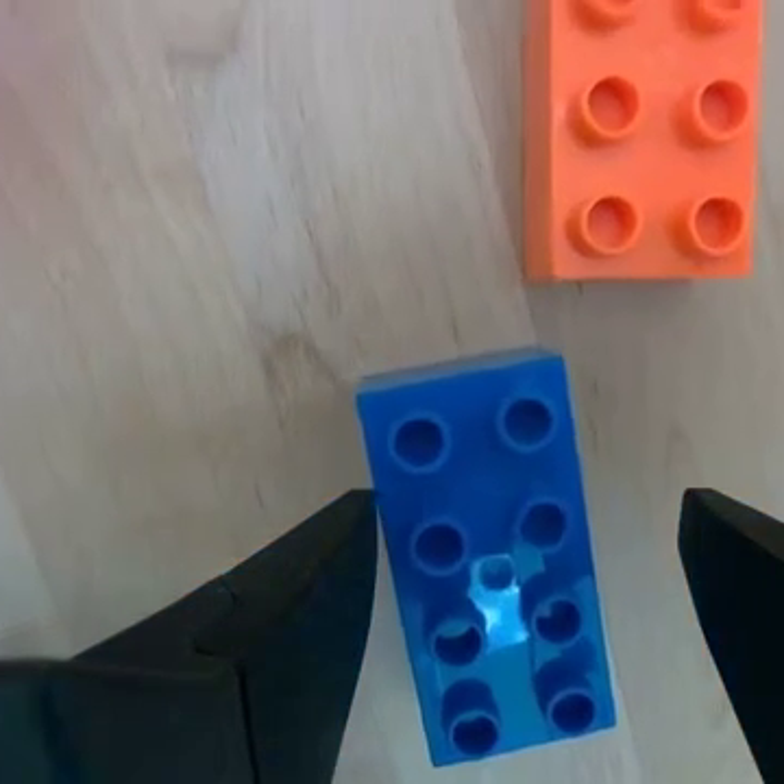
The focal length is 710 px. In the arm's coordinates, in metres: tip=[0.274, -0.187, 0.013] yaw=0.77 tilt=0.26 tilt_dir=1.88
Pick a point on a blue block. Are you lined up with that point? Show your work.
Blue block: pixel (480, 554)
Where the gripper would land: (528, 515)
Error right in the picture ≈ -0.008 m
Error up in the picture ≈ -0.004 m
Picture right, in the arm's axes = (cos(yaw), sin(yaw)) = (cos(0.77), sin(0.77)) = (0.718, 0.696)
Picture up, in the arm's axes = (-sin(yaw), cos(yaw)) = (-0.696, 0.718)
Move = error right × picture right + error up × picture up = -0.008 × (0.718, 0.696) + (-0.004) × (-0.696, 0.718) = (-0.003, -0.008) m
Goal = tip + move = (0.274, -0.187) + (-0.003, -0.008) = (0.271, -0.195) m
Distance to move = √((-0.003)² + (-0.008)²) = 0.009 m
Lined up (within 0.02 m)? 0.009 < 0.02, so yes
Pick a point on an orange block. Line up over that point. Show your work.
Orange block: pixel (637, 133)
Where the gripper would land: (528, 515)
Error right in the picture ≈ 0.013 m
Error up in the picture ≈ 0.055 m
Picture right, in the arm's axes = (cos(yaw), sin(yaw)) = (cos(0.77), sin(0.77)) = (0.718, 0.696)
Picture up, in the arm's axes = (-sin(yaw), cos(yaw)) = (-0.696, 0.718)
Move = error right × picture right + error up × picture up = 0.013 × (0.718, 0.696) + 0.055 × (-0.696, 0.718) = (-0.029, 0.049) m
Goal = tip + move = (0.274, -0.187) + (-0.029, 0.049) = (0.245, -0.138) m
Distance to move = √((-0.029)² + 0.049²) = 0.057 m
Lined up before the move (within 0.02 m)? 0.057 ≥ 0.02, so no
